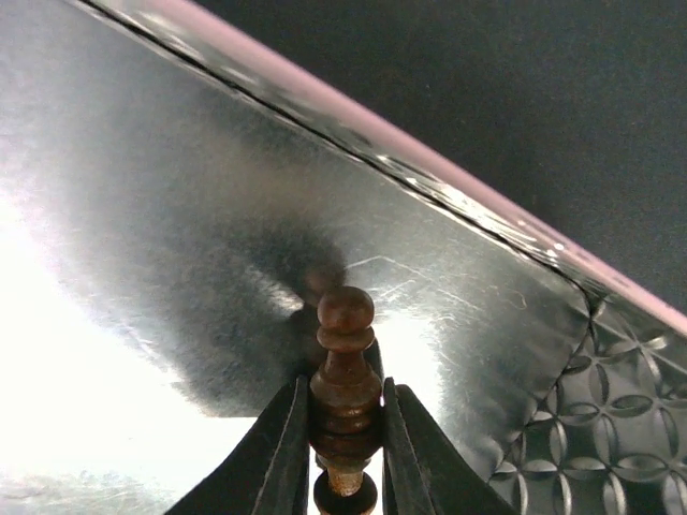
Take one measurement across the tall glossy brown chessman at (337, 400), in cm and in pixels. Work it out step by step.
Physical size ≈ 1.3 cm
Edges: (311, 400), (379, 400)
Size in the image = 379 − 311 = 68 px
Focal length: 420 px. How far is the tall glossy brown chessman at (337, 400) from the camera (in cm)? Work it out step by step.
Distance from the camera = focal length × physical size / size in the image = 420 × 1.3 / 68 = 8.0 cm
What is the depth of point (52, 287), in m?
0.08
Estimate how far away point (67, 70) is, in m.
0.07
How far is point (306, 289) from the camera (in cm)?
9.1
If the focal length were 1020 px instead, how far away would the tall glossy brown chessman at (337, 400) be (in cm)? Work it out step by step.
Distance from the camera = focal length × physical size / size in the image = 1020 × 1.3 / 68 = 19.5 cm
